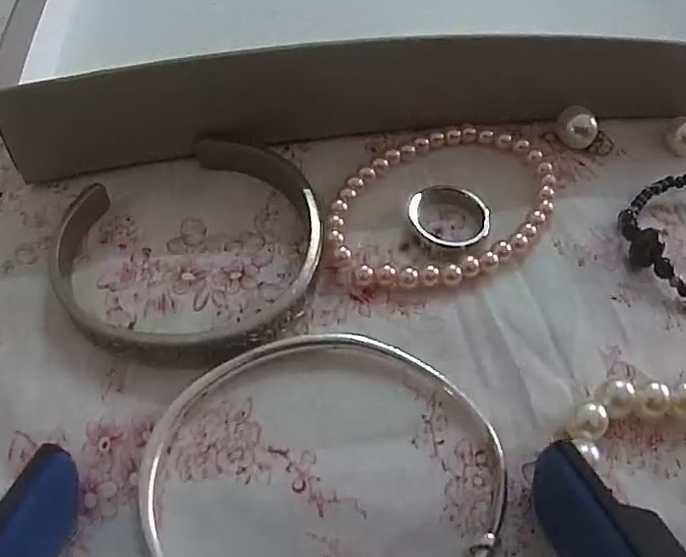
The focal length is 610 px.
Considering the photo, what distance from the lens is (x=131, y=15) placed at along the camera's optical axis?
0.700ft

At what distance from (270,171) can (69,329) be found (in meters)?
0.066

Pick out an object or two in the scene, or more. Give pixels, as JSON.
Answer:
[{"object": "thin silver bangle", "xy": [322, 507]}]

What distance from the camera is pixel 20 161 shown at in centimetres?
15.0

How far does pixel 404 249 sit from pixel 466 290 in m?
0.019

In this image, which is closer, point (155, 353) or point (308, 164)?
point (155, 353)

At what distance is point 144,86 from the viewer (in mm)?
141

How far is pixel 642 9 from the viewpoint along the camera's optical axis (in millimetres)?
243

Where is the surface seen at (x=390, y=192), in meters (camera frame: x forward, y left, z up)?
(0.162, -0.013, 0.023)

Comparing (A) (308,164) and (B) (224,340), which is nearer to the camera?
(B) (224,340)

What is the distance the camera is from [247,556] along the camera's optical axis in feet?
0.344

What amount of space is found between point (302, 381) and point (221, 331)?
2.0 cm

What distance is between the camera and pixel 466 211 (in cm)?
15.9

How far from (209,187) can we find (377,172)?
46 mm

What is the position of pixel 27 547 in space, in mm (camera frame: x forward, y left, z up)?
(84, 52, -45)

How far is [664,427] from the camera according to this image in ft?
0.405

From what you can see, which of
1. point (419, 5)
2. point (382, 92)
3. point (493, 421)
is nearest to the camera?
point (493, 421)

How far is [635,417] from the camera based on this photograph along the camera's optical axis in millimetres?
125
